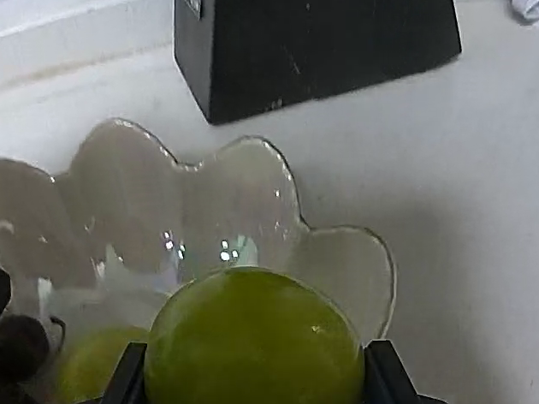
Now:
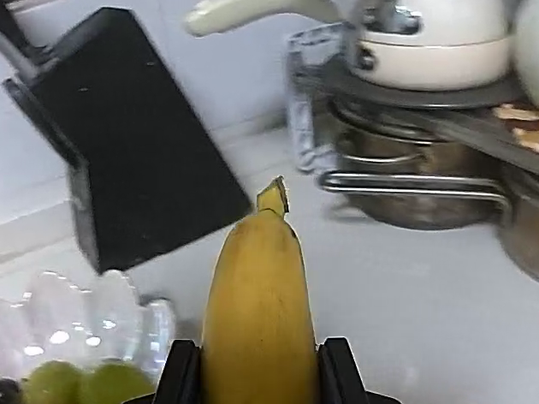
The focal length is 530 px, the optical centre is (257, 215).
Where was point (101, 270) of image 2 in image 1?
[214, 115]
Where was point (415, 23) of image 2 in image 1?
out of view
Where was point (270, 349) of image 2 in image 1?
moved
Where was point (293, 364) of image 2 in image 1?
moved
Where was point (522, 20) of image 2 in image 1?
out of view
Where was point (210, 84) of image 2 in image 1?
out of view
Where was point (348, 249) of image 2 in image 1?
out of view
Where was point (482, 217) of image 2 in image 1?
out of view
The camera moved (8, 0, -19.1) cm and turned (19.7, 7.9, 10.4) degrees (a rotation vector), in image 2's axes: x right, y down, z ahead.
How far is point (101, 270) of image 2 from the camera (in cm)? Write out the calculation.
Same point in image 1: (214, 115)
Lens distortion: too large to triangulate
Depth by eye ≈ 48.4 cm
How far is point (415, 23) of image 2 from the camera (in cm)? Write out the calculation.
Same point in image 1: out of view, so can't triangulate
Depth by eye ≈ 40.6 cm
